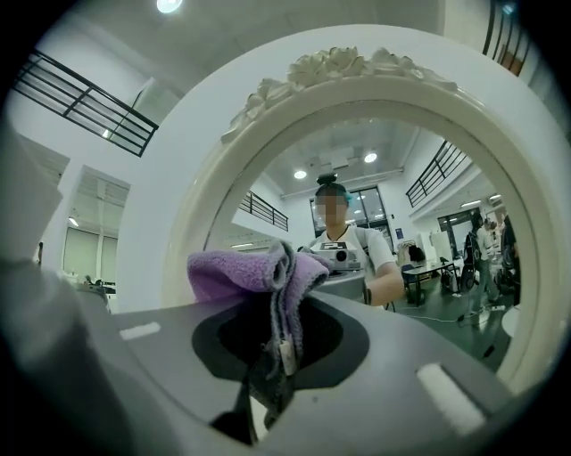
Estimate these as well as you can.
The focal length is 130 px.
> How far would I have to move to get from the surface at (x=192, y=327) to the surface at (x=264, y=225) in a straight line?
461.0 cm
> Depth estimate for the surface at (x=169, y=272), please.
14.8 cm
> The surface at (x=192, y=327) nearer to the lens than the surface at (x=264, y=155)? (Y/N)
Y
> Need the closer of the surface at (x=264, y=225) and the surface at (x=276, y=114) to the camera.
the surface at (x=276, y=114)
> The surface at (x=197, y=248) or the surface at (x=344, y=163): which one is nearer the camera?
the surface at (x=197, y=248)
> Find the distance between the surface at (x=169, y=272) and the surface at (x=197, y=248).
5.9 cm
